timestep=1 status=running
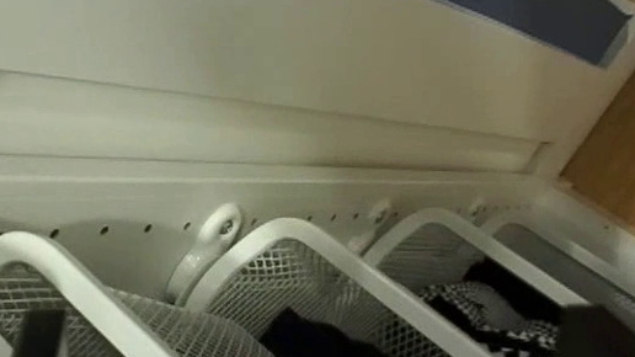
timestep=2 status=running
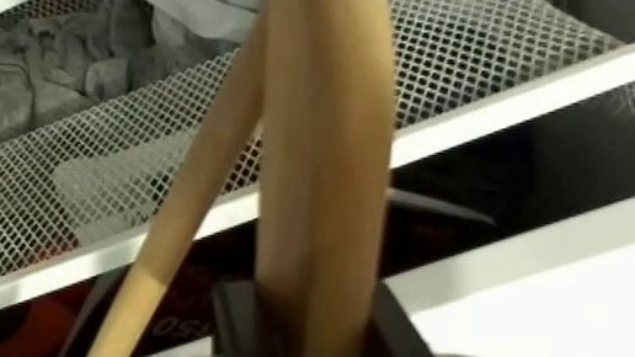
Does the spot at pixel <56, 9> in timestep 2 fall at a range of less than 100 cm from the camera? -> yes
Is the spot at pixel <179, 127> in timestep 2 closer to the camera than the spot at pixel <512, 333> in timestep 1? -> yes
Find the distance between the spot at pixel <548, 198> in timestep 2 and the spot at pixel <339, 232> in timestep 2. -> 33.0 cm
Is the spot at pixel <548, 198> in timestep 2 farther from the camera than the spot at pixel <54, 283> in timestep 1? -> yes
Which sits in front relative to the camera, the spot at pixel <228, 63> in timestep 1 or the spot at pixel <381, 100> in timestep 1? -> the spot at pixel <228, 63> in timestep 1
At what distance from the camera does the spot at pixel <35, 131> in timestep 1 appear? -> 37.0 cm
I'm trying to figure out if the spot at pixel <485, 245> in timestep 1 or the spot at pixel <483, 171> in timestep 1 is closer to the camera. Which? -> the spot at pixel <485, 245> in timestep 1
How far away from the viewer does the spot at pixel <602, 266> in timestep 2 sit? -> 27.5 cm
